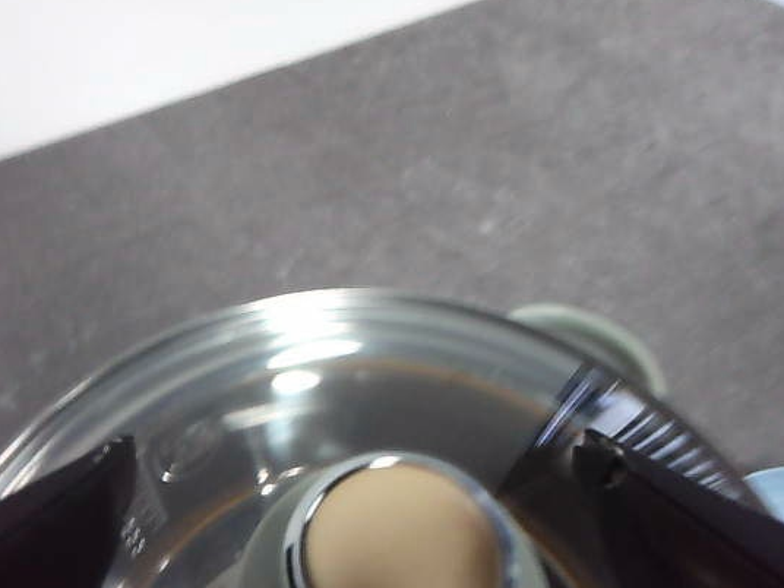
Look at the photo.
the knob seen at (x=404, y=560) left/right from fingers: 0.9 centimetres to the right
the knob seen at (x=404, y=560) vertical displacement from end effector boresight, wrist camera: 2.0 centimetres down
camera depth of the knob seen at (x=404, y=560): 13.2 centimetres
